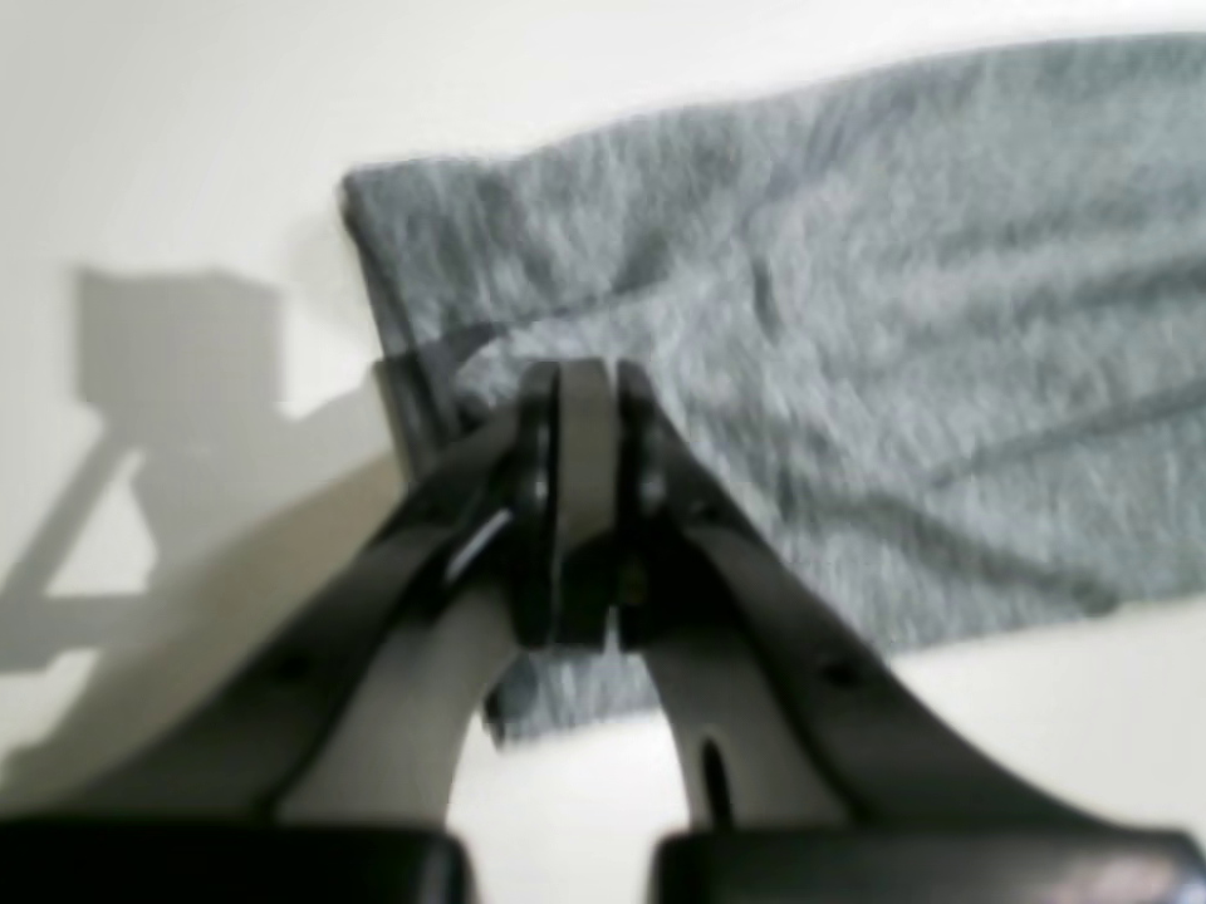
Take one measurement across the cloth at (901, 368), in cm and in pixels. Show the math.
Actual span ≈ 15.3 cm
Edges: (849, 79), (951, 641)
Span in pixels = √((951 - 849)² + (641 - 79)²) = 571 px
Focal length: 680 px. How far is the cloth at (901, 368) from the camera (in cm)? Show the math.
Distance = focal length · actual span / span in pixels = 680 · 15.3 / 571 = 18.2 cm
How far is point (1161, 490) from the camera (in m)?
0.197
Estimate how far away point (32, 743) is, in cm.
15.8
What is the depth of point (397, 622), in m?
0.070
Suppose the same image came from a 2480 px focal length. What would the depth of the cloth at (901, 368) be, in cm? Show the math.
Distance = focal length · actual span / span in pixels = 2480 · 15.3 / 571 = 66.5 cm
